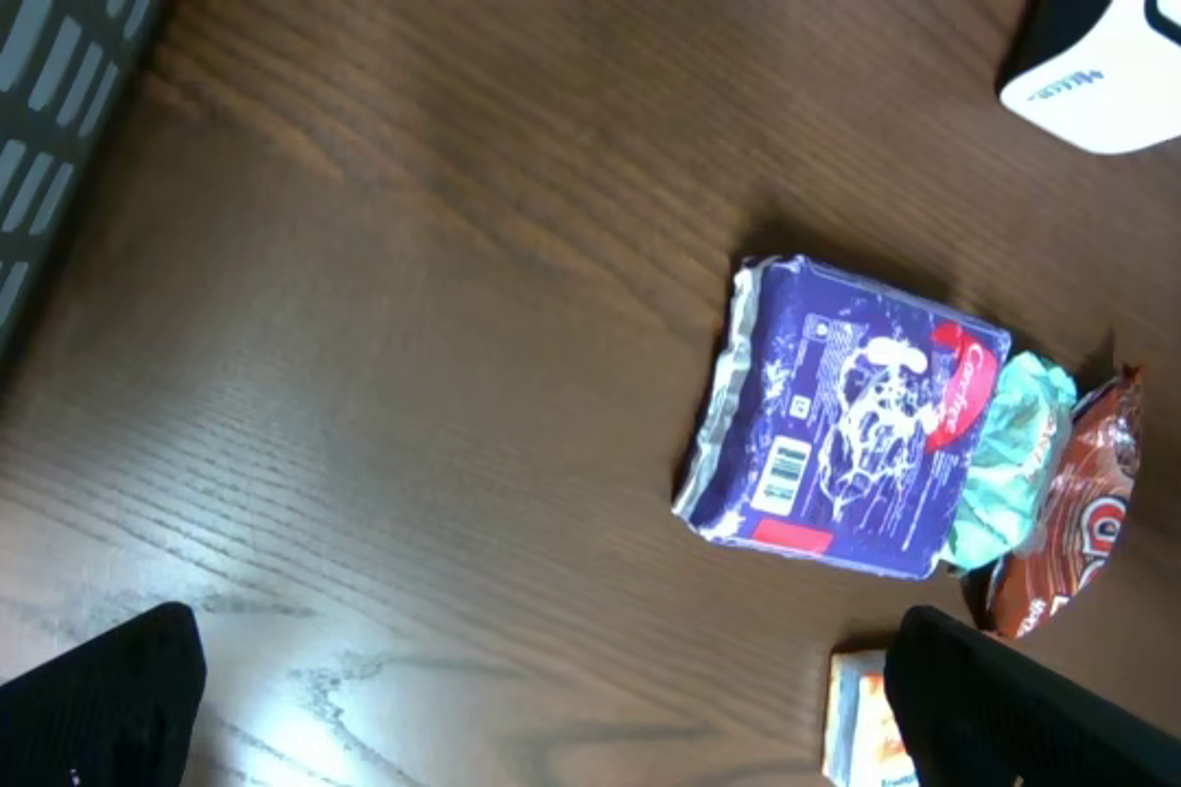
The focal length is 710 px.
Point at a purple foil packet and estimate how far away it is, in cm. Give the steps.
Location: (854, 381)
Edge pixels: (793, 556), (881, 285)
Apparent size = √((881 - 793)² + (556 - 285)²) = 285 px
Physical size ≈ 12.4 cm
Distance from the camera = focal length × physical size / apparent size = 710 × 12.4 / 285 = 30.9 cm
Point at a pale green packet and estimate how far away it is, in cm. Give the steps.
Location: (1024, 438)
Edge pixels: (981, 565), (1049, 362)
Apparent size = √((1049 - 981)² + (565 - 362)²) = 214 px
Physical size ≈ 10.9 cm
Distance from the camera = focal length × physical size / apparent size = 710 × 10.9 / 214 = 36.2 cm
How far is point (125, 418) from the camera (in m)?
0.295
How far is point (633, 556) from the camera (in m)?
0.355
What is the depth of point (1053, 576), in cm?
37.3
